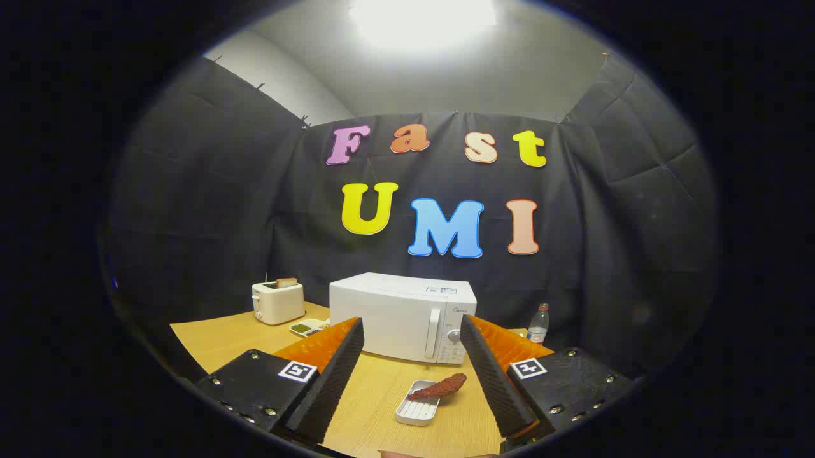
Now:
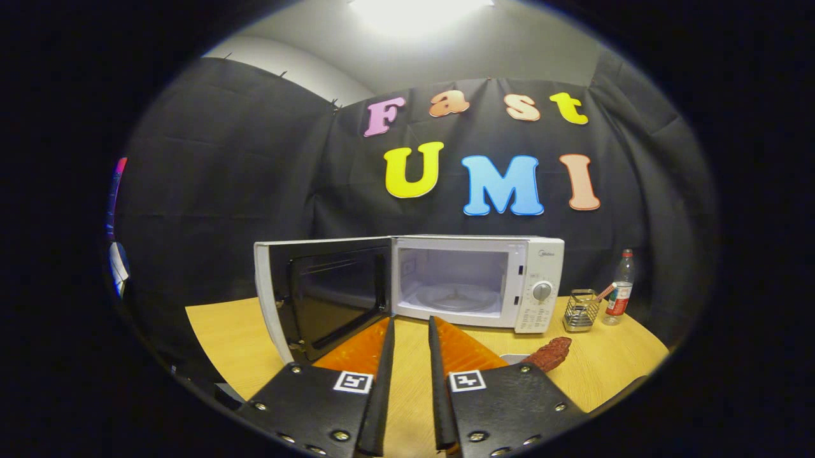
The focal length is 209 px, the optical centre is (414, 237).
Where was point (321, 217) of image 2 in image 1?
[279, 241]
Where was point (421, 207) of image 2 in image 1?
[371, 243]
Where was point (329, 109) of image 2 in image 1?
[298, 127]
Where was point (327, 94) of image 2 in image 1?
[299, 109]
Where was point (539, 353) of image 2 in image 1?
[442, 383]
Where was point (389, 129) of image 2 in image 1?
[351, 160]
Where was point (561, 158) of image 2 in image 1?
[508, 203]
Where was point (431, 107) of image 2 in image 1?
[393, 141]
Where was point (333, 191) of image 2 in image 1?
[293, 216]
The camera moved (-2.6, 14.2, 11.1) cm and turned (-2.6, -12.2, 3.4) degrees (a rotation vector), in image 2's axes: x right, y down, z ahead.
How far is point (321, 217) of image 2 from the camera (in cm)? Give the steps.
Match in image 1: (279, 241)
Lens distortion: too large to triangulate
Estimated depth ≈ 108.3 cm
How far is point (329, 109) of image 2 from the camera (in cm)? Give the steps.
Match in image 1: (298, 127)
Lens distortion: too large to triangulate
Estimated depth ≈ 116.6 cm
